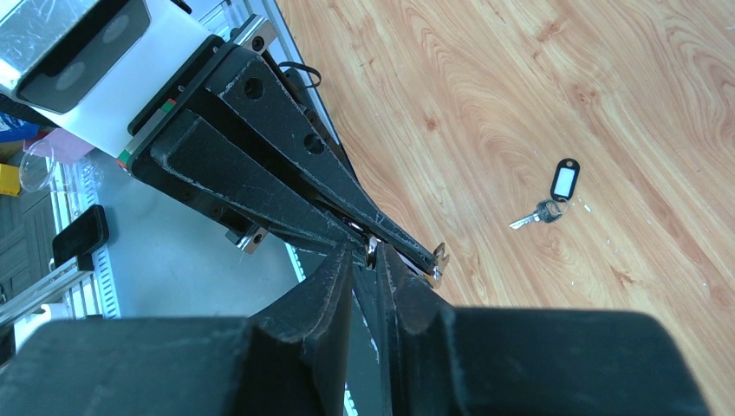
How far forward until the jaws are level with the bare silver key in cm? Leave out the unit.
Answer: 16.7
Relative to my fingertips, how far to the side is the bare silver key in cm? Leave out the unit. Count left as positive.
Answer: -20.2
